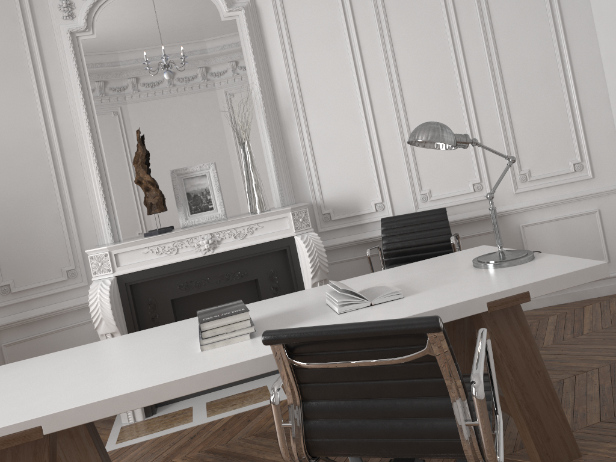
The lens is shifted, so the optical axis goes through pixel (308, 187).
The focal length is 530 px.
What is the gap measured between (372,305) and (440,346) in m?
0.88

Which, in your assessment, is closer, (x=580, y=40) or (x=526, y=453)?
(x=526, y=453)

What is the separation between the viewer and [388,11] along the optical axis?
13.3 feet

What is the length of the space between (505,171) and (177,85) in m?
2.48

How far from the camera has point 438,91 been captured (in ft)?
13.3

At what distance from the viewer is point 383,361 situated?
1.28 m

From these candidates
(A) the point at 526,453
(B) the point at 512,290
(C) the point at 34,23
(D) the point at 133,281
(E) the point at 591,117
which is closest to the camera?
(B) the point at 512,290

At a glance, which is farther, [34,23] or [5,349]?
[34,23]

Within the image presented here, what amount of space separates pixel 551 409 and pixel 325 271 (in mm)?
1797

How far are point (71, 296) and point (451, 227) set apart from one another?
2.80m

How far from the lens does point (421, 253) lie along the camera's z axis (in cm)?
372

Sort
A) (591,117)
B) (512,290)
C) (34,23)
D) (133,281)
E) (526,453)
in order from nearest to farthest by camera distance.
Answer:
1. (512,290)
2. (526,453)
3. (133,281)
4. (34,23)
5. (591,117)

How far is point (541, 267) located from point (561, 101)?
226cm

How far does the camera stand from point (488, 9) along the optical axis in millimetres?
4016

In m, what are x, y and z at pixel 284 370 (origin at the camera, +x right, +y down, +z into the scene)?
(-0.06, 0.50, 1.45)

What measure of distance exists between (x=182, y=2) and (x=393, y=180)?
207 cm

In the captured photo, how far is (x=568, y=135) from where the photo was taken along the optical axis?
4.01 metres

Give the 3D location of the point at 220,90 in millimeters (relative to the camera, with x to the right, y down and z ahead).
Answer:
(-657, -730, 3990)

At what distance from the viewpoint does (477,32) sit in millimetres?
4023

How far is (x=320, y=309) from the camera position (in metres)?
2.25

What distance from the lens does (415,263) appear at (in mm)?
2815

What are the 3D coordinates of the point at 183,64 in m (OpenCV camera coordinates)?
(-0.92, -0.91, 3.94)

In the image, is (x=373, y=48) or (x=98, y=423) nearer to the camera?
(x=98, y=423)
